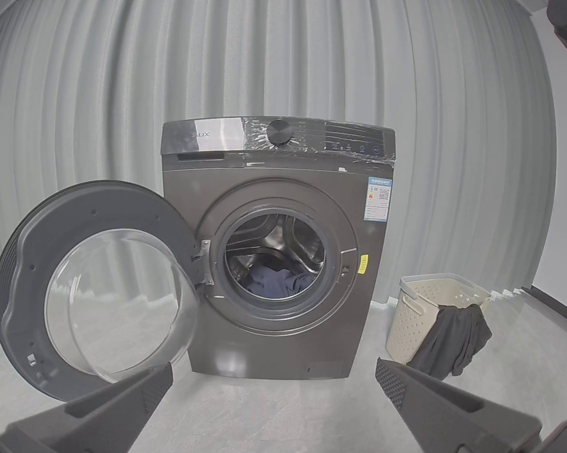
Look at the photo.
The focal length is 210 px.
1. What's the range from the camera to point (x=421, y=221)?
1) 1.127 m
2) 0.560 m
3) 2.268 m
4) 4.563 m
1) 1.127 m
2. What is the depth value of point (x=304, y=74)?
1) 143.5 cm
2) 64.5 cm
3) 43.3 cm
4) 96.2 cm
4) 96.2 cm
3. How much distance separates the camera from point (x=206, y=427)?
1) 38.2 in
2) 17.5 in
2) 17.5 in
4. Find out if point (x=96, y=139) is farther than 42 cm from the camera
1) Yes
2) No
1) Yes
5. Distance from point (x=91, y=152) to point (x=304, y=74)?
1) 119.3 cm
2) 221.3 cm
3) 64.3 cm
1) 119.3 cm
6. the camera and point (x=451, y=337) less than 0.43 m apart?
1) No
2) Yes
1) No
